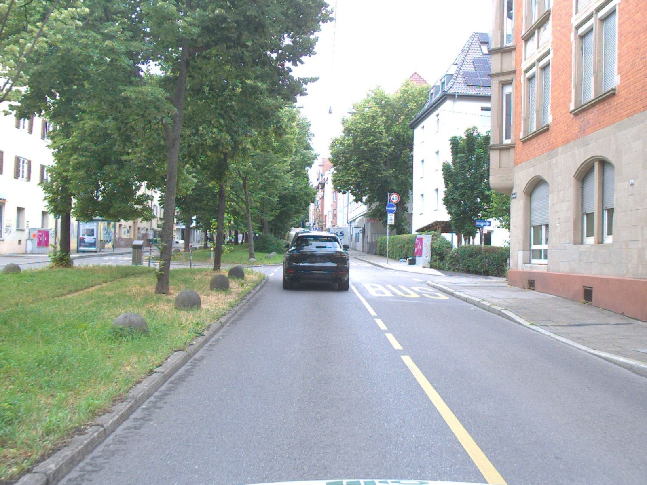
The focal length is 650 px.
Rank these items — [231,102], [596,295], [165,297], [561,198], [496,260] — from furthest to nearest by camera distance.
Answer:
[496,260] > [561,198] > [231,102] > [596,295] > [165,297]

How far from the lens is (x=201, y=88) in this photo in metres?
16.9

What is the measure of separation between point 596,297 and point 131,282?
11261 millimetres

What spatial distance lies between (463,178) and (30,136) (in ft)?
91.2

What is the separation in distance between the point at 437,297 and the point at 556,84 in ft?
21.9

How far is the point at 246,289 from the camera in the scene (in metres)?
16.9

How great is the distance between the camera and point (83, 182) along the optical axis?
1841 cm

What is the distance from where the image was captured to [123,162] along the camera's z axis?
65.3ft

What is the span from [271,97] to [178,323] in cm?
822

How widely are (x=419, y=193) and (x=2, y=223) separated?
31746 millimetres

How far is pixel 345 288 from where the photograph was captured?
62.0ft

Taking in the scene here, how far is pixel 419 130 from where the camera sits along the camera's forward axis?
56.0 m

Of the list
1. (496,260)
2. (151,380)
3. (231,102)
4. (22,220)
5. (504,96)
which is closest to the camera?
(151,380)

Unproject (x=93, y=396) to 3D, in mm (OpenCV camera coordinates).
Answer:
(-1968, 1257, 5661)

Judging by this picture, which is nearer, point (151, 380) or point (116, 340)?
point (151, 380)

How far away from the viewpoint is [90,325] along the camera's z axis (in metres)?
9.14

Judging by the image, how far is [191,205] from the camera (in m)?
38.0

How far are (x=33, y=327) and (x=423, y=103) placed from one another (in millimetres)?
55414

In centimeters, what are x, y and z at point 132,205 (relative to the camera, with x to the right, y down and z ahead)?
(-586, -108, 2021)

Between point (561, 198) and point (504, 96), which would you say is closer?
point (561, 198)

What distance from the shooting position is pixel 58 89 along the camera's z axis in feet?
42.3

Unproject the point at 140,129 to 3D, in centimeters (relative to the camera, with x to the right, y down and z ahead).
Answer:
(-461, -270, 1655)

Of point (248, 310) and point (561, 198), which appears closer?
point (248, 310)
